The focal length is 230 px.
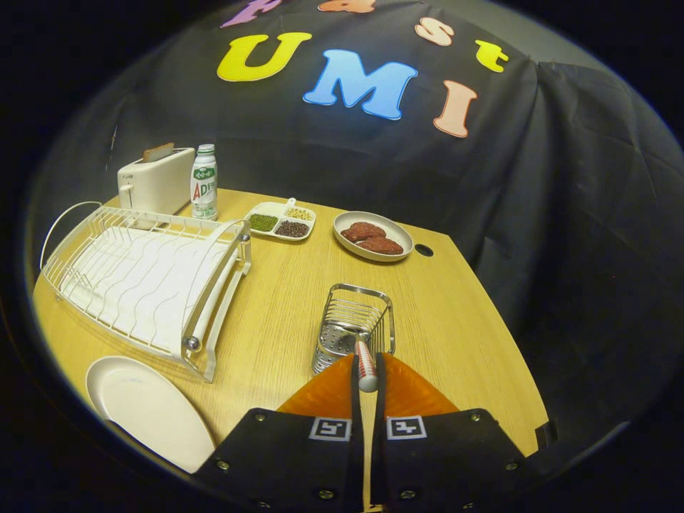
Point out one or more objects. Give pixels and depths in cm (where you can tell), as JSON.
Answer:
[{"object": "round white plate", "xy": [148, 410]}, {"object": "slim red-and-white striped spoon handle", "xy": [365, 365]}, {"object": "wire metal basket", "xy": [355, 328]}, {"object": "wooden worktop", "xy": [280, 313], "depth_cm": 31.8}]

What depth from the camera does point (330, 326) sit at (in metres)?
0.291

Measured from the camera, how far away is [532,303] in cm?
64.0

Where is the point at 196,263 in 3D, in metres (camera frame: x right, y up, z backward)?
(-0.139, -0.006, -0.191)

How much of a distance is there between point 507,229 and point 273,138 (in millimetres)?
973

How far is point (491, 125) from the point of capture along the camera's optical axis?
0.677m

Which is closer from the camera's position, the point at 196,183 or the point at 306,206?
the point at 196,183

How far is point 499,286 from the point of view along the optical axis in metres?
0.788

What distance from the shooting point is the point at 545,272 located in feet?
2.000

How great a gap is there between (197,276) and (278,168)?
0.574 m

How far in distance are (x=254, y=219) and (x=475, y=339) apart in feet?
1.725

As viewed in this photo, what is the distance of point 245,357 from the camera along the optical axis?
0.799 feet

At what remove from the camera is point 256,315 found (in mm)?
304

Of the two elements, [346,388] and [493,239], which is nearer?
[346,388]

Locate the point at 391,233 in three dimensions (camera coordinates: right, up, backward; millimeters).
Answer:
(124, 68, -579)

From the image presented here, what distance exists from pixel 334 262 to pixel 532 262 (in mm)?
751

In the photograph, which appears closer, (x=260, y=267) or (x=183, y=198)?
(x=260, y=267)

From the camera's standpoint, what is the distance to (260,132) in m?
0.658
